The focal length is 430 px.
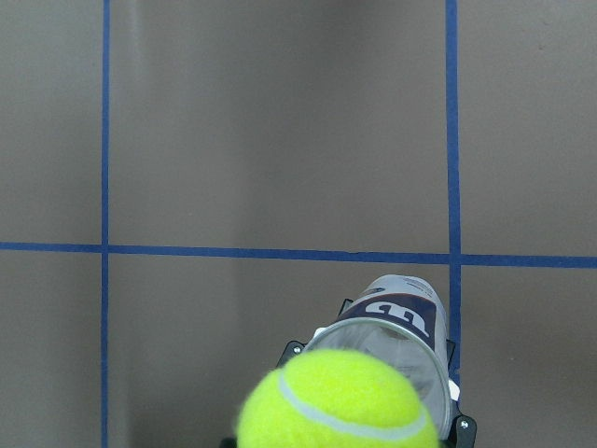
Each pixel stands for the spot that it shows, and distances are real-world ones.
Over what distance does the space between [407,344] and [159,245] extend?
1.226 ft

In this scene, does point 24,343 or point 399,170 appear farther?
point 24,343

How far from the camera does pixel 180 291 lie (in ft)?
1.604

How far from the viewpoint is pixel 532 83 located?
0.376 meters

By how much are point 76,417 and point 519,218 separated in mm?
556

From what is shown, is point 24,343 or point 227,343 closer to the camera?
point 227,343

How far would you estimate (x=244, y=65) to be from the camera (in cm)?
46.3

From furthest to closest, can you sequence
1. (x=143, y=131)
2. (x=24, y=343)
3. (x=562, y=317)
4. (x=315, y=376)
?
(x=24, y=343) → (x=143, y=131) → (x=562, y=317) → (x=315, y=376)

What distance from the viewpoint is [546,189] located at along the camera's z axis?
0.373 meters

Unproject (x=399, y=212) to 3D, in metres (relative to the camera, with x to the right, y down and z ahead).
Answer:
(0.097, -0.010, 0.412)

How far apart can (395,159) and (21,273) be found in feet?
1.639

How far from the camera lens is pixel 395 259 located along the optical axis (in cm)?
41.3

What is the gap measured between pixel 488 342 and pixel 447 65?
255mm

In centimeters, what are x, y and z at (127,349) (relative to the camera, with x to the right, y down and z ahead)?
(-20.4, 15.2, 51.2)

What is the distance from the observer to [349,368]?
0.427 ft

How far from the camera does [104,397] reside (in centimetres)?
52.3

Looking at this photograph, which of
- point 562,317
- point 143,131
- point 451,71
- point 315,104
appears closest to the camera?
point 562,317

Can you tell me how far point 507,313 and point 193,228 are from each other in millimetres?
329

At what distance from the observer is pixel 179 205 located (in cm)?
48.9

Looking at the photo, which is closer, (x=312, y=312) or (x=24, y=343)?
(x=312, y=312)

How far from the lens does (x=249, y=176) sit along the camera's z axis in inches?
18.16

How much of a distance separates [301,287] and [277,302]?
3.2 centimetres

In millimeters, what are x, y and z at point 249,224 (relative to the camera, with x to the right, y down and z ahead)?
(-53, 2, 461)
